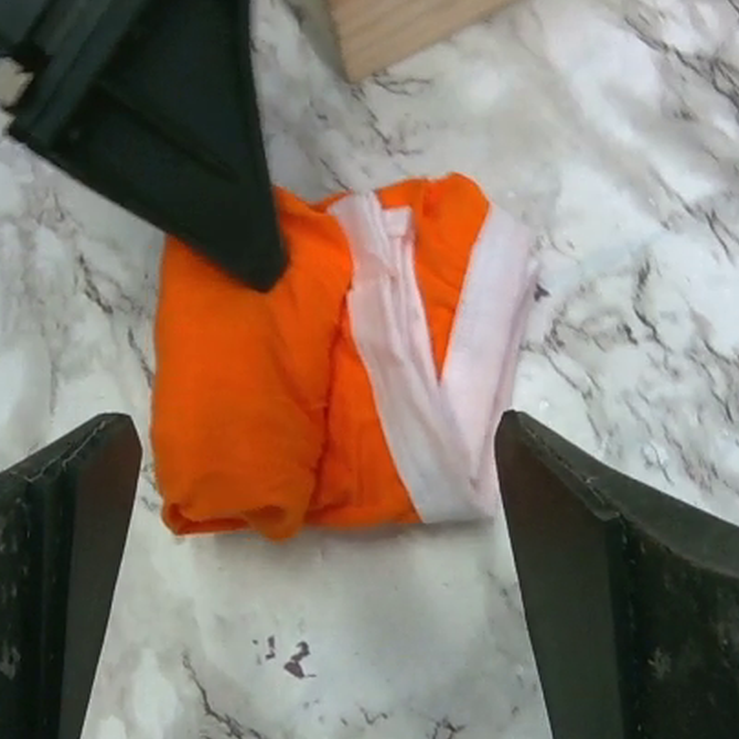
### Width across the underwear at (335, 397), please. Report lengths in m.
0.112

